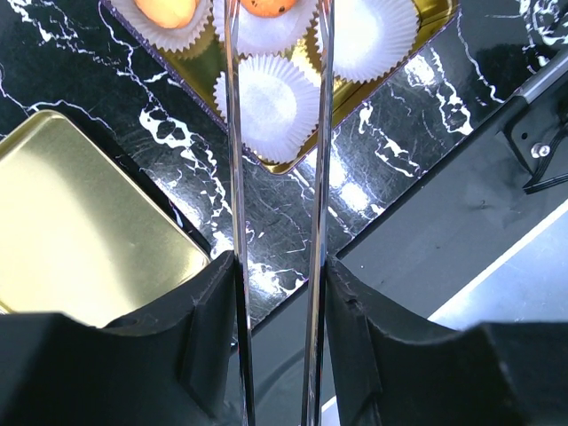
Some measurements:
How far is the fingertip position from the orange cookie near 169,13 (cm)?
18.9 centimetres
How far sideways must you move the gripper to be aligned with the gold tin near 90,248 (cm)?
16.3 centimetres left
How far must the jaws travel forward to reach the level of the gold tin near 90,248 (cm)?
8.3 centimetres
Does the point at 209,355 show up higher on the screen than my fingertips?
no
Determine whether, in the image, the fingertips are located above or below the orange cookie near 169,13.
below
